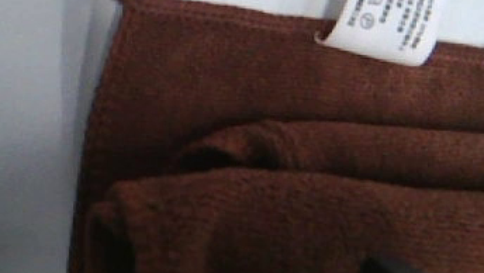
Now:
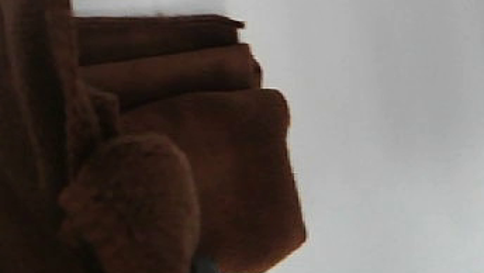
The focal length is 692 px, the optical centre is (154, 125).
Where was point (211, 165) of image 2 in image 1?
out of view
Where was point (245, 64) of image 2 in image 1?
out of view
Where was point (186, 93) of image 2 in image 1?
out of view
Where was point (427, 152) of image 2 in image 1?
out of view
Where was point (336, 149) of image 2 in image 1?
out of view
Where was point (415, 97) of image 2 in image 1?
out of view
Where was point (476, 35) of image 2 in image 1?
out of view
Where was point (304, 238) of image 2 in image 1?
out of view
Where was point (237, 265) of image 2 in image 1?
out of view
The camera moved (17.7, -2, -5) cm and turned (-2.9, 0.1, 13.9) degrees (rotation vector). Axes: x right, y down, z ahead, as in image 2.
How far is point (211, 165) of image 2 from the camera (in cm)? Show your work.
Match in image 1: out of view, so can't triangulate
Estimated depth ≈ 26.2 cm
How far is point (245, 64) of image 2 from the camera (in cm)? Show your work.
Match in image 1: out of view, so can't triangulate
Estimated depth ≈ 27.1 cm
